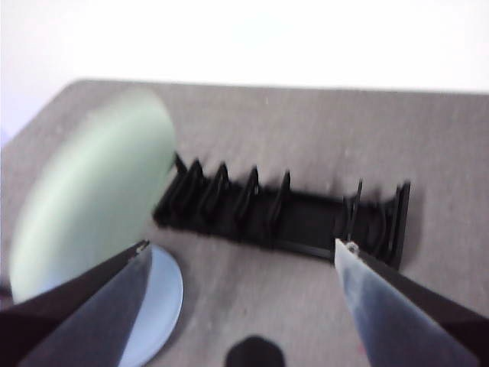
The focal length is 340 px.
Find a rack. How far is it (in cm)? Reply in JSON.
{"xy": [283, 214], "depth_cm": 57.2}
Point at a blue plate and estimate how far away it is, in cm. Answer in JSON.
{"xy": [160, 306], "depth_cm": 52.2}
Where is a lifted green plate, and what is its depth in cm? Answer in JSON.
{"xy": [92, 206], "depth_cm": 31.3}
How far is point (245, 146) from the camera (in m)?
0.702
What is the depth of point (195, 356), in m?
0.471
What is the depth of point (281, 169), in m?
0.644
